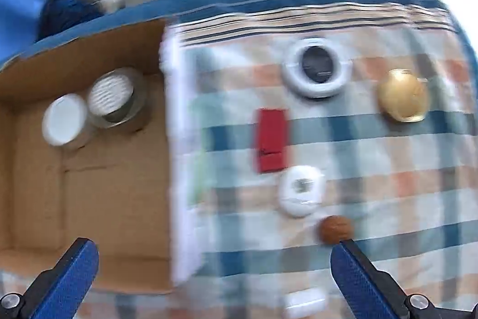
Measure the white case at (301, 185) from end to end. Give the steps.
True size ≈ 5.5 cm
Edges: (301, 165), (301, 217)
Size in the image = 217 − 165 = 52 px
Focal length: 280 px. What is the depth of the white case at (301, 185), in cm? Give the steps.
Depth = focal length × true size ÷ size in the image = 280 × 5.5 ÷ 52 = 29.6 cm
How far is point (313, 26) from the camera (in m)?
0.301
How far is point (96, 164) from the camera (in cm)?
34.1
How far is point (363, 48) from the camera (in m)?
0.285
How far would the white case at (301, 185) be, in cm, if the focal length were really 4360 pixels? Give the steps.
Depth = focal length × true size ÷ size in the image = 4360 × 5.5 ÷ 52 = 461.2 cm
